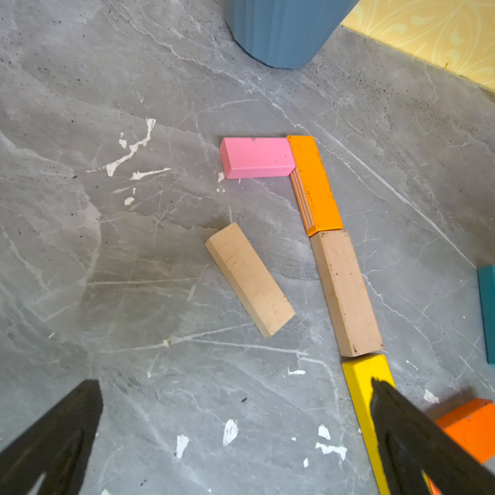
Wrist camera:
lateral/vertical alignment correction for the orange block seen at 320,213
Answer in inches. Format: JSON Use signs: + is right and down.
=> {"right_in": 2.9, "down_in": -0.1}
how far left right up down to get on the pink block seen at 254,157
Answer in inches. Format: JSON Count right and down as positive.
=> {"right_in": 0.8, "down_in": -1.6}
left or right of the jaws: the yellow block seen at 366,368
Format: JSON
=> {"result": "right"}
